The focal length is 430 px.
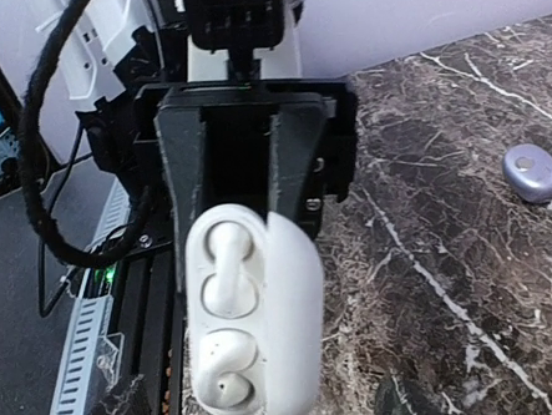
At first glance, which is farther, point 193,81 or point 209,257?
point 193,81

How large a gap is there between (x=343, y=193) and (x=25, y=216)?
0.566 metres

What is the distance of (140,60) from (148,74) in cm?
1.2

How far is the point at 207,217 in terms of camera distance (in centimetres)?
11.9

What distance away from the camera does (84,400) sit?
30.4cm

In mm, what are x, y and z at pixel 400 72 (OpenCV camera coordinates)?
(174, -184, 555)

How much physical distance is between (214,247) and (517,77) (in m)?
0.497

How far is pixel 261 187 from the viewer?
7.63 inches

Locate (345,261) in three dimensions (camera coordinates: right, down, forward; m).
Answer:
(0.057, 0.044, 0.344)

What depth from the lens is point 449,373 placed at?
0.244 metres

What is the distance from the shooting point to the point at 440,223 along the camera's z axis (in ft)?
1.110

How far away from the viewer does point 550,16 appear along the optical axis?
558 millimetres

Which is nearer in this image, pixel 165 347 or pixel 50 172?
pixel 165 347

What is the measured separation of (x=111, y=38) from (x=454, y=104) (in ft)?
1.231

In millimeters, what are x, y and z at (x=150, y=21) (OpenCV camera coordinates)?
(-87, -128, 268)

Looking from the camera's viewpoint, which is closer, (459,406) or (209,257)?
(209,257)

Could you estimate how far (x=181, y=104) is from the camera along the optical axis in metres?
0.168

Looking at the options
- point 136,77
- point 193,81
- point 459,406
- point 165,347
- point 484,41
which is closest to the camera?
point 193,81

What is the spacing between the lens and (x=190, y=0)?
0.129 metres

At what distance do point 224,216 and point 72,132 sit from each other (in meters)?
0.642

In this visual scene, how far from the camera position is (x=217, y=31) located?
0.141m

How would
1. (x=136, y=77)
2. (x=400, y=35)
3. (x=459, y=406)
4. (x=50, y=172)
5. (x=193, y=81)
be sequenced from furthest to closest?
1. (x=50, y=172)
2. (x=400, y=35)
3. (x=136, y=77)
4. (x=459, y=406)
5. (x=193, y=81)

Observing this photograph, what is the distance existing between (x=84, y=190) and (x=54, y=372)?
0.318 meters
